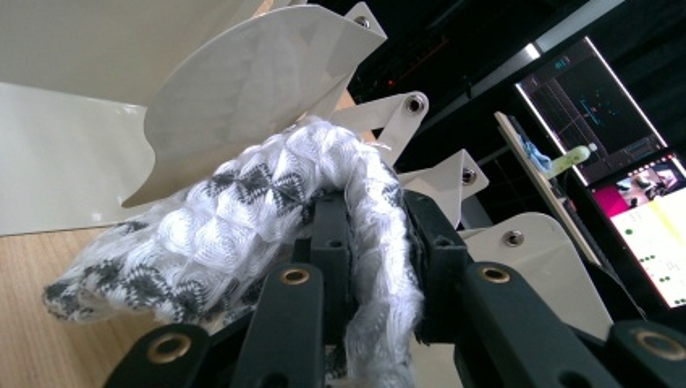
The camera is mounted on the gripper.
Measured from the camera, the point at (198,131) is 0.14 m away.
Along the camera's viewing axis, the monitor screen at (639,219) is 1.51 m out.
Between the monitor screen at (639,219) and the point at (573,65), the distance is 0.74 m.
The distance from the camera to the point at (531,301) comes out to 0.06 m.
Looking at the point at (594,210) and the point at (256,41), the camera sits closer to the point at (256,41).
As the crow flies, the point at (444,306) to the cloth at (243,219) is 0.06 m.
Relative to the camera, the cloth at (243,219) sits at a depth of 0.09 m.
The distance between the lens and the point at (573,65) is 1.59 m.
